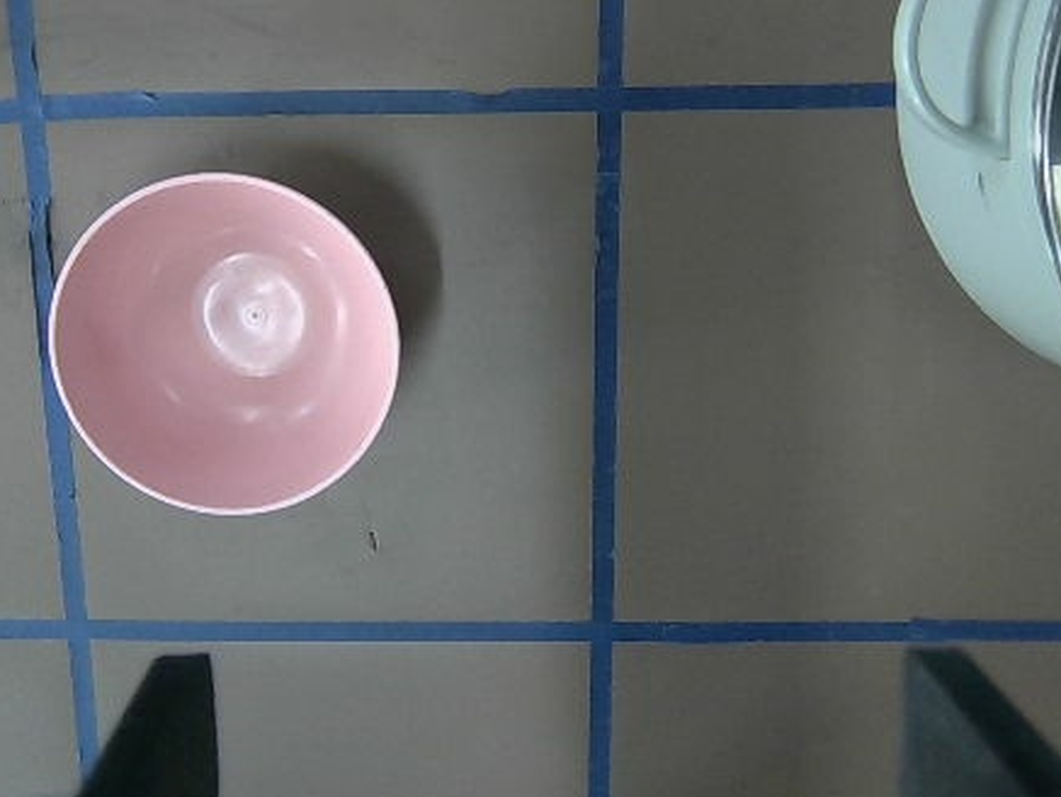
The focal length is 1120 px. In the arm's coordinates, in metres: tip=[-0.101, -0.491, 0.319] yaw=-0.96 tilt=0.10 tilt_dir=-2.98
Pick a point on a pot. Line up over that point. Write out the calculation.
Pot: at (982, 173)
Going straight down, the gripper lands at: (524, 263)
Error right in the image ≈ 0.154 m
Error up in the image ≈ 0.045 m
Image right, in the arm's axes = (cos(yaw), sin(yaw)) = (cos(-0.96), sin(-0.96)) = (0.574, -0.819)
Image up, in the arm's axes = (-sin(yaw), cos(yaw)) = (0.819, 0.574)
Move = error right × image right + error up × image up = 0.154 × (0.574, -0.819) + 0.045 × (0.819, 0.574) = (0.125, -0.100) m
New position = tip + move = (-0.101, -0.491) + (0.125, -0.100) = (0.024, -0.591) m
Distance to move = √(0.125² + (-0.100)²) = 0.160 m
Lined up before moving (within 0.02 m)? 0.160 ≥ 0.02, so no
